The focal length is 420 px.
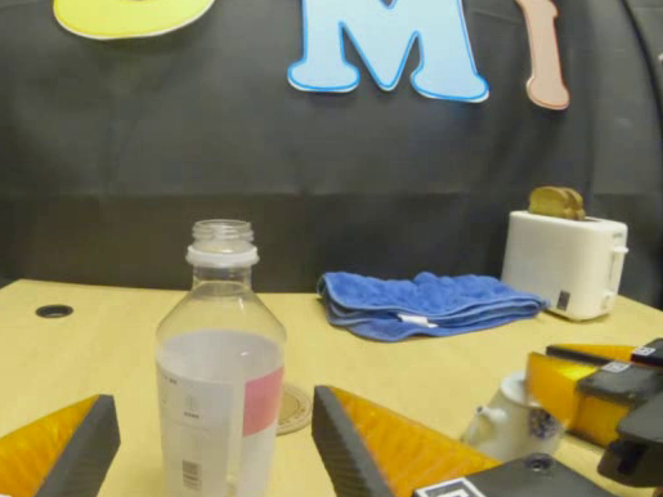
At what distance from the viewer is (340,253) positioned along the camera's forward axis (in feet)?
2.344

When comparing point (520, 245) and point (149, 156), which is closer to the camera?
point (149, 156)

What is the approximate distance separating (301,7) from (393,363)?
2.205ft

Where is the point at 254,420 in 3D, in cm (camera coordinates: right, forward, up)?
(-3.2, 18.4, -9.6)

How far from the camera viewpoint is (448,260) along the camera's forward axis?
0.776 metres

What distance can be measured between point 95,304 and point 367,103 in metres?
0.602

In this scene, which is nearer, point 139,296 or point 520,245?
point 139,296

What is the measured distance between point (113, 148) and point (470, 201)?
2.149 ft

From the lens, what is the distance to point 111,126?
0.571m

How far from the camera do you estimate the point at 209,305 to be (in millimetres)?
179

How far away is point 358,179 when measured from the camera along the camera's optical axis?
0.698 meters

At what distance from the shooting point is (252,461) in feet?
0.627

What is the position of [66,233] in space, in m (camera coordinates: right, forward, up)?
(-0.444, 0.591, 0.024)

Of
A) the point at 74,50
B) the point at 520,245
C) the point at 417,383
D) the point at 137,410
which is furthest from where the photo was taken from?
the point at 520,245

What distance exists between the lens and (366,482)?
3.65 inches

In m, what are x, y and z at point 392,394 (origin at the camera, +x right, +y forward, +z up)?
(0.072, 0.405, -0.170)

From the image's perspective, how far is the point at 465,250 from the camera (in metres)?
0.783

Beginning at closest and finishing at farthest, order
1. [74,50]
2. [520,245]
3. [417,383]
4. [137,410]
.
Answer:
[137,410]
[417,383]
[74,50]
[520,245]

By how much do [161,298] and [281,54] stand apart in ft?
1.712

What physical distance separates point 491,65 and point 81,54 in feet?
2.589

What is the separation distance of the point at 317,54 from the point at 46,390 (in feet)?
2.246

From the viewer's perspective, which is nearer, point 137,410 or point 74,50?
point 137,410

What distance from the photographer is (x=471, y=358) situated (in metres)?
0.501
